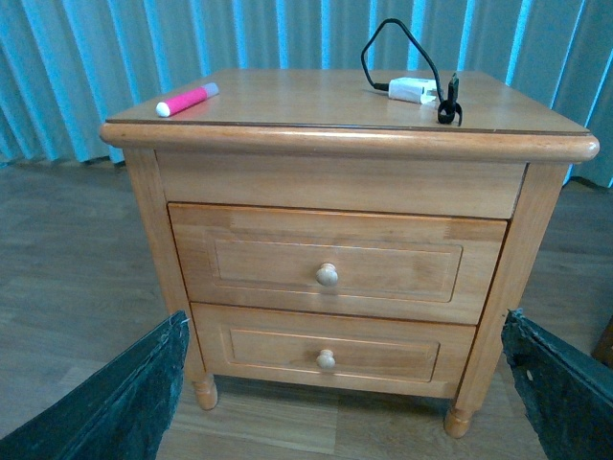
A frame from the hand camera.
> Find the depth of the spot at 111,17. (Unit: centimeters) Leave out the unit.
132.1
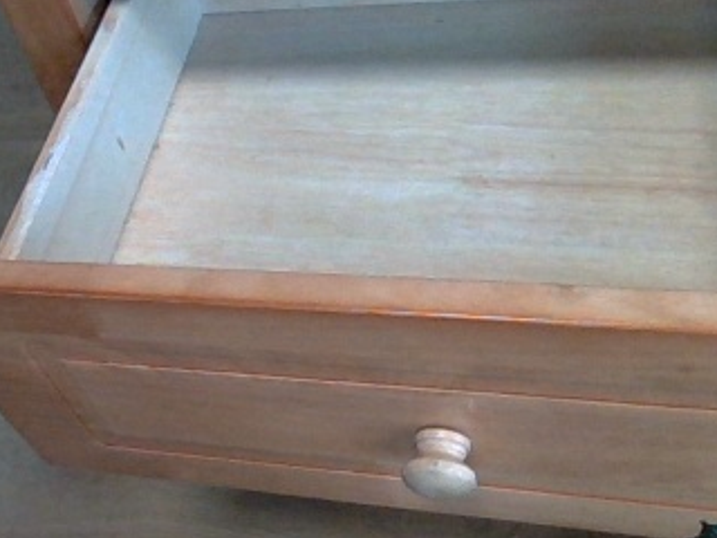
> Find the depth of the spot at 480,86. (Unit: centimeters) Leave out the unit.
45.9
